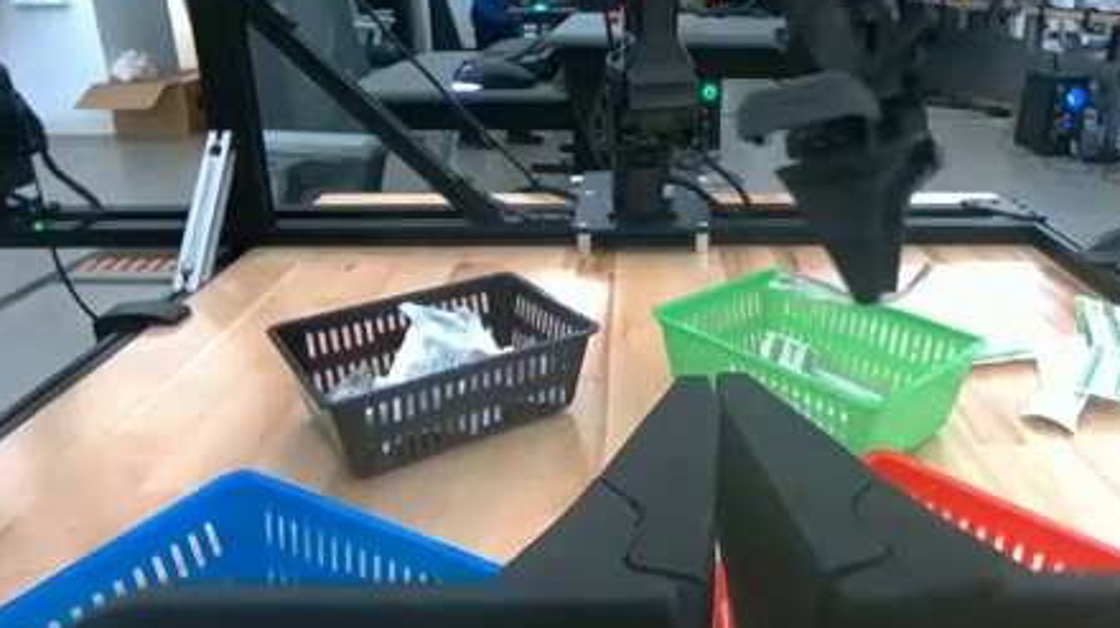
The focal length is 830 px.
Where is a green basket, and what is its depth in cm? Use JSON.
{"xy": [904, 354], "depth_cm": 47.7}
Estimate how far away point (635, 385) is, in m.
0.515
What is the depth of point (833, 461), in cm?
7.8
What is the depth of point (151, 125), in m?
3.842
